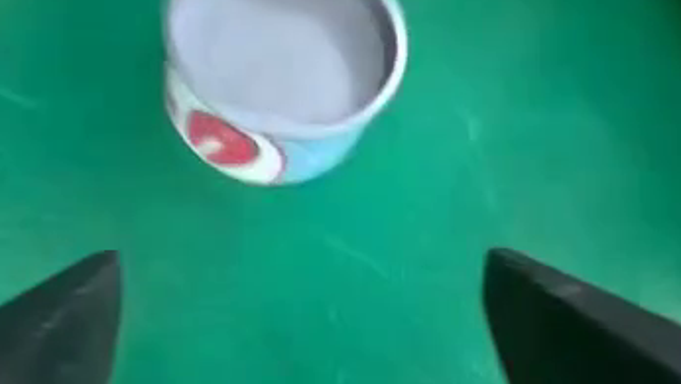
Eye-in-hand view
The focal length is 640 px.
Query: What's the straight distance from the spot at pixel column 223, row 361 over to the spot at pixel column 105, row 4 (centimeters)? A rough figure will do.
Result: 12
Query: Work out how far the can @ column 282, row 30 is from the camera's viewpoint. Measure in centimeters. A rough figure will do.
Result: 18
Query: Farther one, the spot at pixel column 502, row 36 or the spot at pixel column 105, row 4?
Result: spot at pixel column 502, row 36
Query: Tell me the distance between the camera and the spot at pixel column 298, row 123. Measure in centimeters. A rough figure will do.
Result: 16
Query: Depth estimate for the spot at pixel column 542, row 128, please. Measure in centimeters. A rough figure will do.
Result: 22
